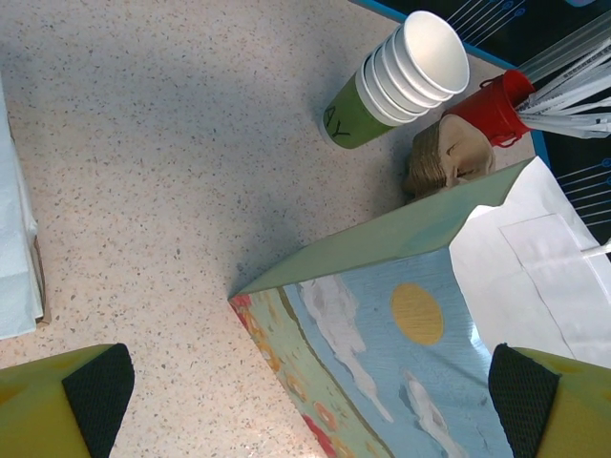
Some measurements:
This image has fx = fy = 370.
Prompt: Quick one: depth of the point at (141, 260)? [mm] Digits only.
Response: 342

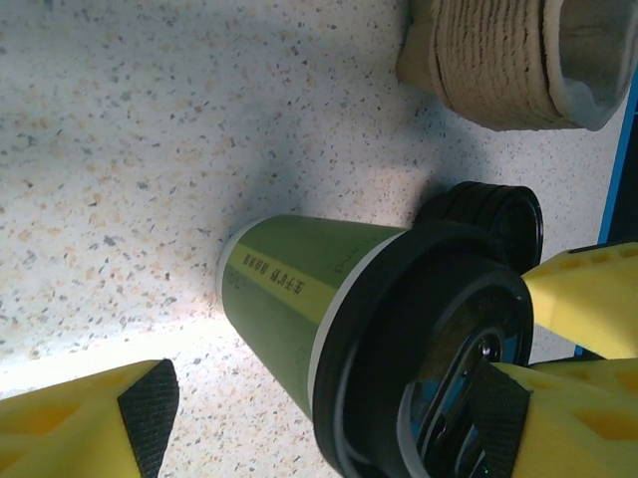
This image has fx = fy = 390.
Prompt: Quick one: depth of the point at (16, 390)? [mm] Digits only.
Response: 149

